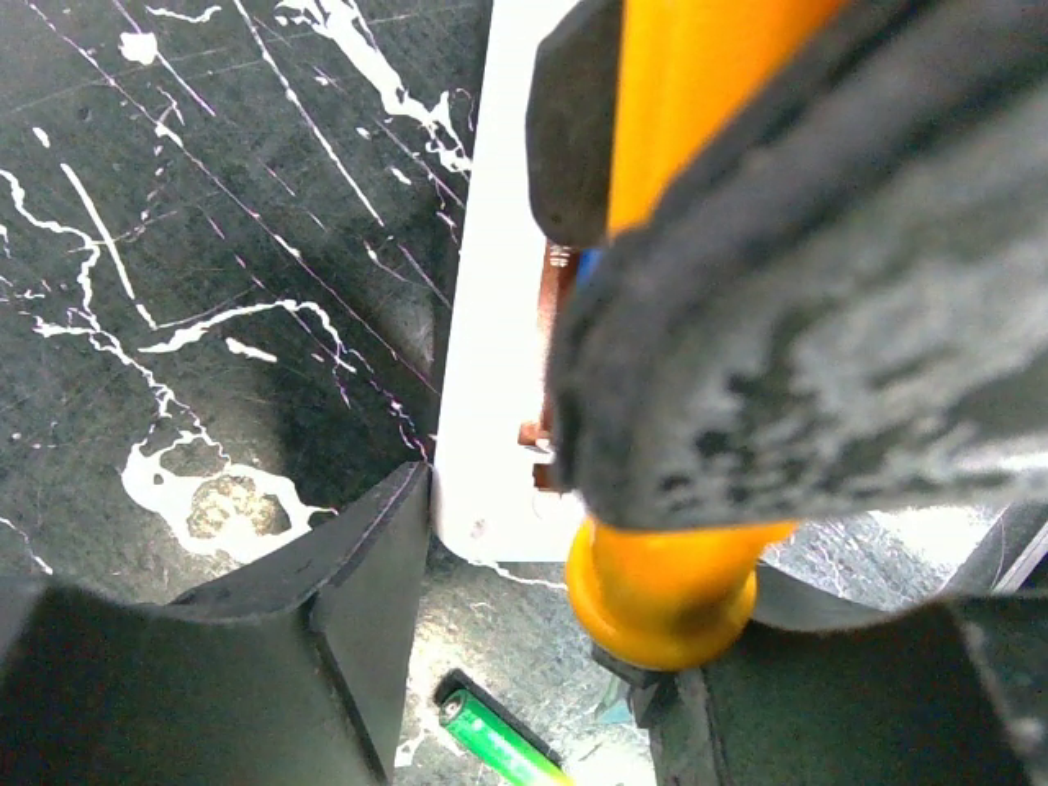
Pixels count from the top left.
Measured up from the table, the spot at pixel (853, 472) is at 12.0 cm.
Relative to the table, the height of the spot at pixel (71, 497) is 0.0 cm.
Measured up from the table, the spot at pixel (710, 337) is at 11.9 cm.
